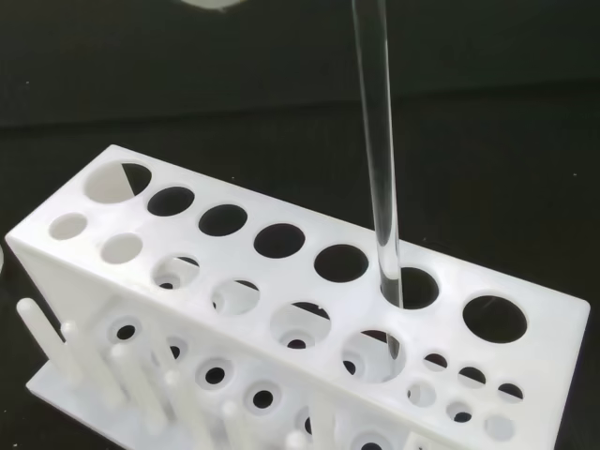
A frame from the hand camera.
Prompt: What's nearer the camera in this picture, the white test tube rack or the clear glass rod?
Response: The clear glass rod

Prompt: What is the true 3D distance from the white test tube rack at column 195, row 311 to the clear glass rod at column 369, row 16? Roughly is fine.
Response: 5 inches

